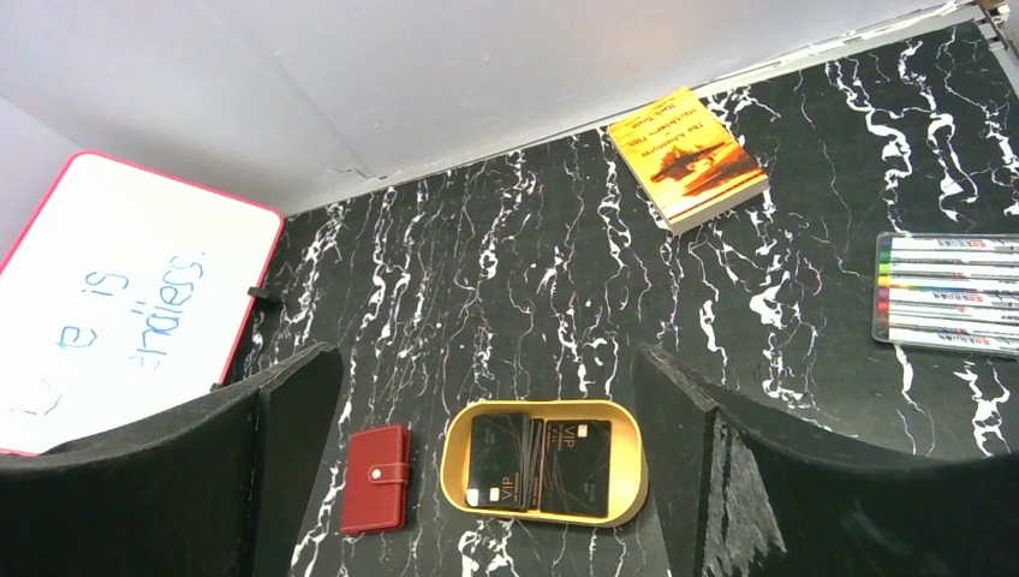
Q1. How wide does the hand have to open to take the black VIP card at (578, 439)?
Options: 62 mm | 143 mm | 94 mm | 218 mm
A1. 62 mm

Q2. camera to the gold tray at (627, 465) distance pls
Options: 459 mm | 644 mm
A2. 459 mm

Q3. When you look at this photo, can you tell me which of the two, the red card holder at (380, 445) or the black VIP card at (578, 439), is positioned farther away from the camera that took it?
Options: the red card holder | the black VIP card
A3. the red card holder

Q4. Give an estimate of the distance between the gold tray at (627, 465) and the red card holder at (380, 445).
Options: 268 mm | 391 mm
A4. 268 mm

